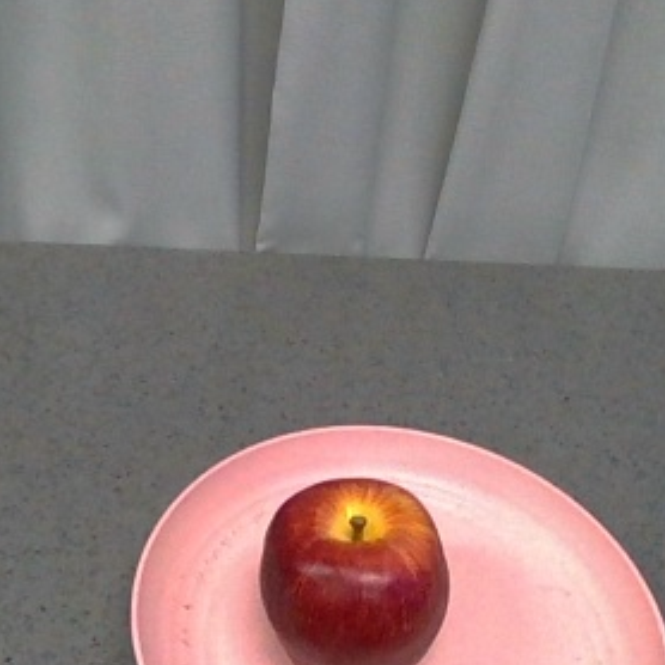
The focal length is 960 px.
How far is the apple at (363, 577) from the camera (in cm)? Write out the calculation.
Actual span: about 7.4 cm
Edge pixels: (271, 623), (438, 540)
Span in the image = sqrt((438 - 271)^2 + (623 - 540)^2) = 186 px
Depth = focal length * actual span / span in the image = 960 * 7.4 / 186 = 38.2 cm
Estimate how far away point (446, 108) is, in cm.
66.3
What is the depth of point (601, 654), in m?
0.41
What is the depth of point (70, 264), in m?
0.69
